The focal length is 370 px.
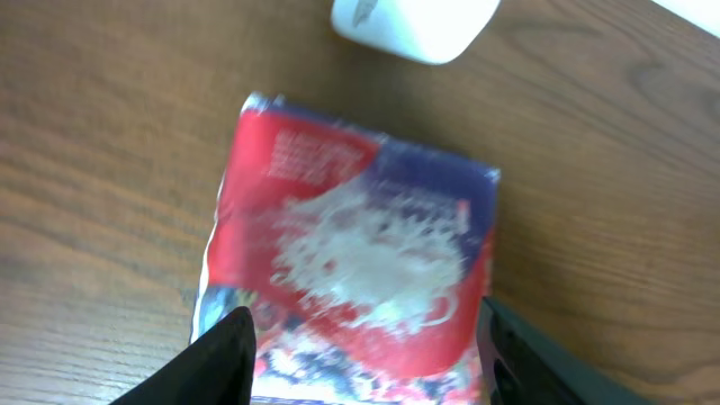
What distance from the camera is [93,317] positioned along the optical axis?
6.79 inches

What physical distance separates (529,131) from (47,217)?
0.302m

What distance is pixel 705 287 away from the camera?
299 millimetres

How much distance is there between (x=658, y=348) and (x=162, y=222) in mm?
353

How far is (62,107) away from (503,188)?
0.267 m

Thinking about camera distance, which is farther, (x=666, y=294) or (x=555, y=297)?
(x=666, y=294)

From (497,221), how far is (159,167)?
21.2 cm

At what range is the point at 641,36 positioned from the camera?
0.333 meters

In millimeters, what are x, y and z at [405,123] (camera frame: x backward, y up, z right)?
(-243, 52, 32)

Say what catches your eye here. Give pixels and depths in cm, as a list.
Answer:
- table [101, 169]: 18.5 cm

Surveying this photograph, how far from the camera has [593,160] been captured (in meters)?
0.288

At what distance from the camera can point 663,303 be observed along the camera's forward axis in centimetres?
28.2

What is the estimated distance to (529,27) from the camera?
29.3cm

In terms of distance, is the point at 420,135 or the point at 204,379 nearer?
the point at 204,379

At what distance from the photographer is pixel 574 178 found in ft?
0.913

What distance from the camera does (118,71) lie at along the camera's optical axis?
196mm

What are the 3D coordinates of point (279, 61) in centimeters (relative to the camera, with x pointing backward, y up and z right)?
(-22.4, 8.6, -4.7)

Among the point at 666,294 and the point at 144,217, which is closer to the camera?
the point at 144,217
